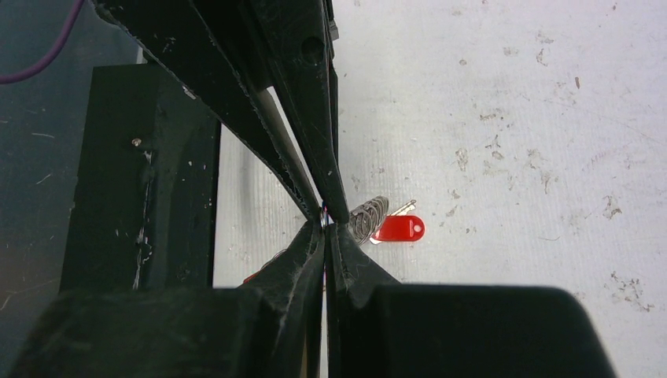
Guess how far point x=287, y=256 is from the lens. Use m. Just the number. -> 0.102
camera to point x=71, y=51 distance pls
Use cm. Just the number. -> 36.0
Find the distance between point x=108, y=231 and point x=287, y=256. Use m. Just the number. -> 0.282
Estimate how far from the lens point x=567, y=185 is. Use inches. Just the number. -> 11.9
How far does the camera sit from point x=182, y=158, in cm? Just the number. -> 32.4
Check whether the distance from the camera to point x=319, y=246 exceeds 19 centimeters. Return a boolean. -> false
